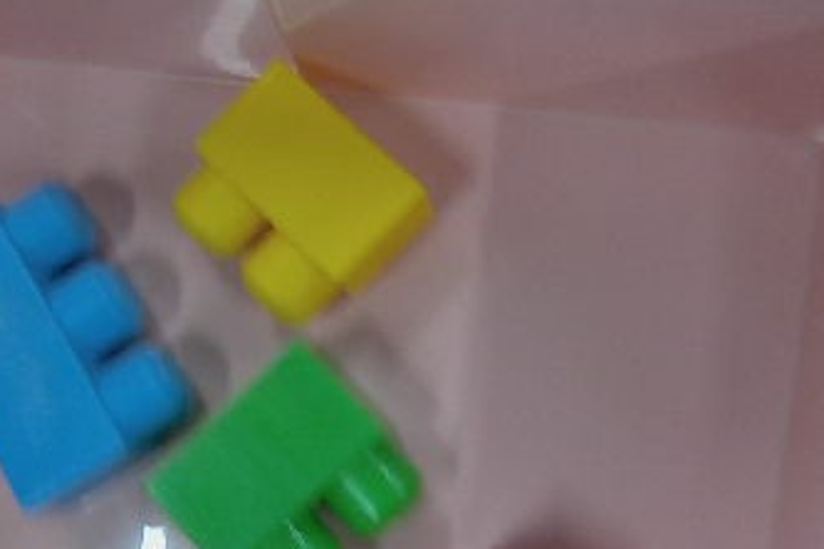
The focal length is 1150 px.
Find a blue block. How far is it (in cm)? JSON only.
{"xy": [35, 325], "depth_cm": 34.3}
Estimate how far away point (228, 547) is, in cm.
32.4
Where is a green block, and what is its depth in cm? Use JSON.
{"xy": [298, 446], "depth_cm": 32.6}
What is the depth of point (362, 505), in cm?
32.8
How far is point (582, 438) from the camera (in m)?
0.342
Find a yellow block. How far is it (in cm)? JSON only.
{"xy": [293, 176], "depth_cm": 33.4}
